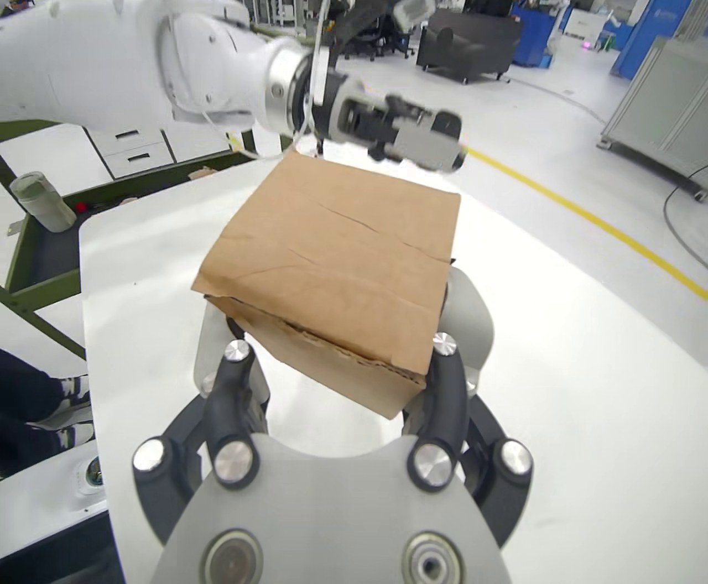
Operator: which of the spot at (x=101, y=299) and the spot at (x=623, y=242) does the camera see from farther away
Answer in a sentence.
Robot: The spot at (x=623, y=242) is more distant.
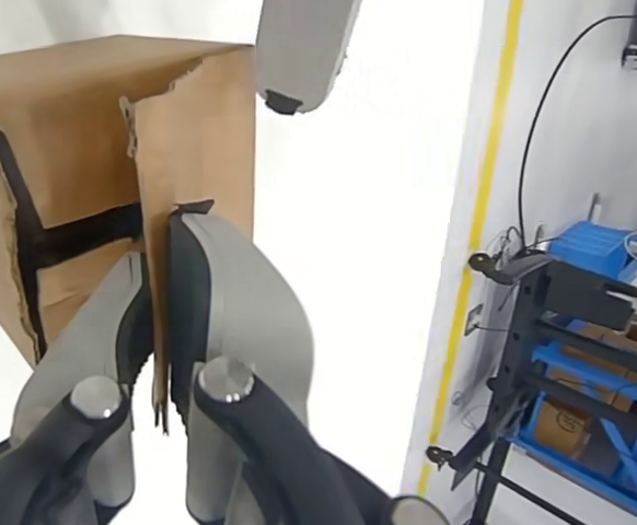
Operator: which of the spot at (x=174, y=462) and the spot at (x=408, y=477) does the camera see from farther away
Answer in a sentence.
Robot: The spot at (x=408, y=477) is more distant.
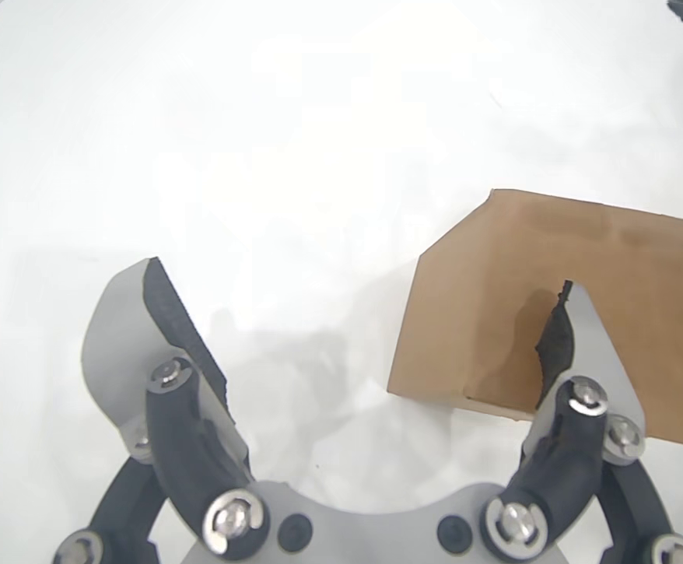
Operator: which of the spot at (x=652, y=44) and the spot at (x=389, y=214) does the camera see from farther away
Answer in a sentence.
Robot: The spot at (x=652, y=44) is more distant.
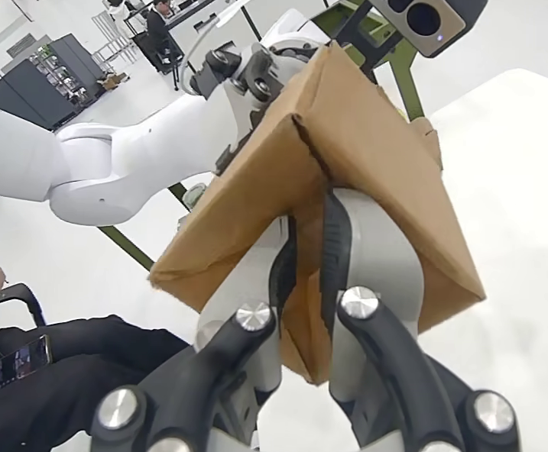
Operator: which of the spot at (x=94, y=332) and the spot at (x=226, y=320) does the camera see from farther away
Answer in a sentence.
Robot: The spot at (x=94, y=332) is more distant.
